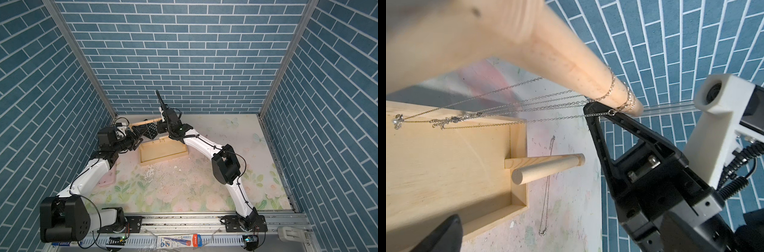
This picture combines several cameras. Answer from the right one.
Say the move that gets the fingers lined up with the top dowel at pixel (569, 64).
A. right 3 millimeters, up 67 millimeters B. right 3 millimeters, down 67 millimeters

A

If I'm looking through this camera, how far away is the top dowel at pixel (569, 64)?
A. 70 millimeters B. 29 millimeters C. 45 millimeters

A

